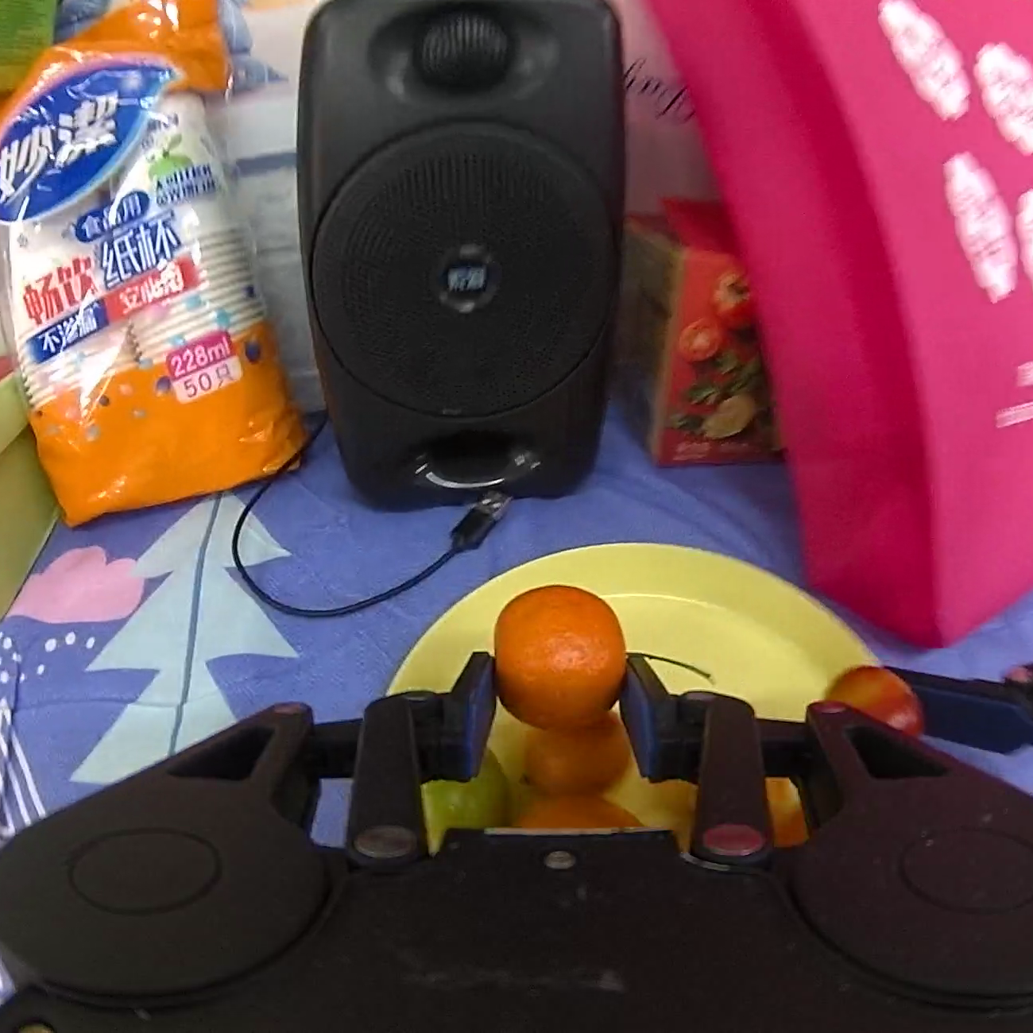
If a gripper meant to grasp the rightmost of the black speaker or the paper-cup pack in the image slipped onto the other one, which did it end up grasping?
the paper-cup pack
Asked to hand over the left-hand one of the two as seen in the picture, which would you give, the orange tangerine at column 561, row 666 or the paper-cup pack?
the paper-cup pack
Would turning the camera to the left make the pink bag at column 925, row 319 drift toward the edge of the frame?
yes
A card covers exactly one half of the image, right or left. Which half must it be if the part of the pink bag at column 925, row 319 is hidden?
right
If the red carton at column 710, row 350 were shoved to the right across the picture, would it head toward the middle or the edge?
the edge
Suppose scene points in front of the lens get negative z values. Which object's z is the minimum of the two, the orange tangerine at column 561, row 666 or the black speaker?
the black speaker
